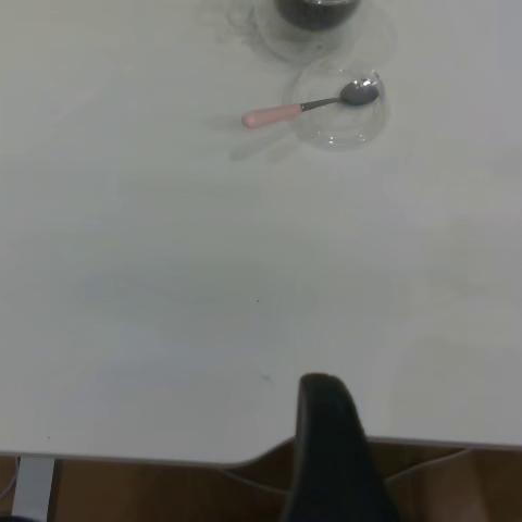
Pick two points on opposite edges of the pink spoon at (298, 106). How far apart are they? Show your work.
Actual span ~ 12.1 cm
Endpoints: (243, 118), (377, 89)
Apparent span = sqrt((377 - 243)**2 + (118 - 89)**2) = 137 px
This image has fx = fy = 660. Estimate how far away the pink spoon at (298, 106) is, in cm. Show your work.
Depth = focal length * actual span / apparent span = 660 * 12.1 / 137 = 58.3 cm
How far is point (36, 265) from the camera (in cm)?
49.6
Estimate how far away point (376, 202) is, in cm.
53.0
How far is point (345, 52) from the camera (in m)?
0.588
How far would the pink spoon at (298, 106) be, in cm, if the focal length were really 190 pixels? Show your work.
Depth = focal length * actual span / apparent span = 190 * 12.1 / 137 = 16.8 cm
